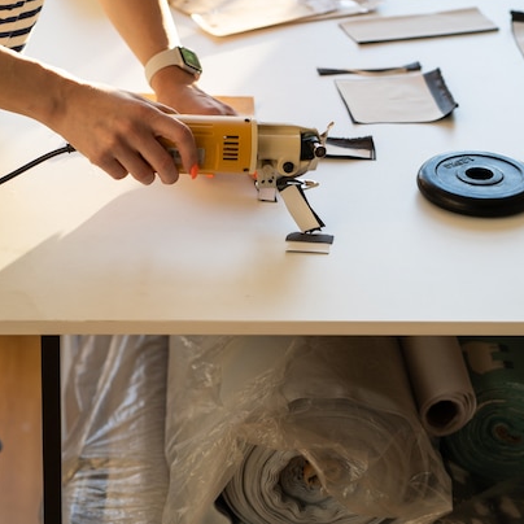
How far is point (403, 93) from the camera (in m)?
1.522
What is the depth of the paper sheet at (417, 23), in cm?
174.7
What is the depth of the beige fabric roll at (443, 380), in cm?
144.3
